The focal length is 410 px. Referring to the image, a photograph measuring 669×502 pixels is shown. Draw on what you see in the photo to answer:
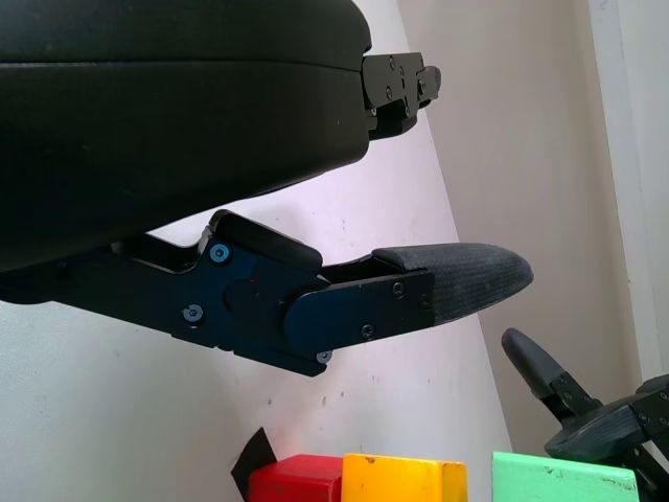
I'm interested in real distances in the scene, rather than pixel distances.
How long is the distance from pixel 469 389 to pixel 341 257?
317mm

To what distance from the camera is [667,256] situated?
0.46 m

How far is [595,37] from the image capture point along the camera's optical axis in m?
0.40

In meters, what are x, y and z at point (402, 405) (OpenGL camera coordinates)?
(0.059, -0.137, -0.354)

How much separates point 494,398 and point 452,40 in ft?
1.61

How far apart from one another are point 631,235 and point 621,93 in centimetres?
15.8

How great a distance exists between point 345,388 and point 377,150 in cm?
21.2

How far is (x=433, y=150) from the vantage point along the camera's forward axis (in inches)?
20.25

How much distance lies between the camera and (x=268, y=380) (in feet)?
0.73

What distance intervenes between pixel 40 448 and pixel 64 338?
0.04 metres

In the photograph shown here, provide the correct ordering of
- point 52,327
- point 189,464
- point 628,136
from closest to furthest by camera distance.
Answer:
point 52,327
point 189,464
point 628,136

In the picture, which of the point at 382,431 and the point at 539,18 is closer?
the point at 382,431

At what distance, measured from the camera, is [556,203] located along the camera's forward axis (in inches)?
19.50

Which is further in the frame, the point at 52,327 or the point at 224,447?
the point at 224,447

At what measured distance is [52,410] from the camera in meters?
0.14

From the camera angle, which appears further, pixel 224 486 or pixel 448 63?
pixel 448 63

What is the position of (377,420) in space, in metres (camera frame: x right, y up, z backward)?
(0.034, -0.134, -0.314)

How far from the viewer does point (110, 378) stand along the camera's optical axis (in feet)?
0.51

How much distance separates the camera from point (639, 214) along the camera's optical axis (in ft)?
1.45

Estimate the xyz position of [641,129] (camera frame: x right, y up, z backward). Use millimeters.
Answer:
(309, 119, -409)

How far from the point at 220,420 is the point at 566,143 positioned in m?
0.46

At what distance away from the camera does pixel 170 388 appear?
0.17 meters

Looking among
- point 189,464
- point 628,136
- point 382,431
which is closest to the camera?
point 189,464
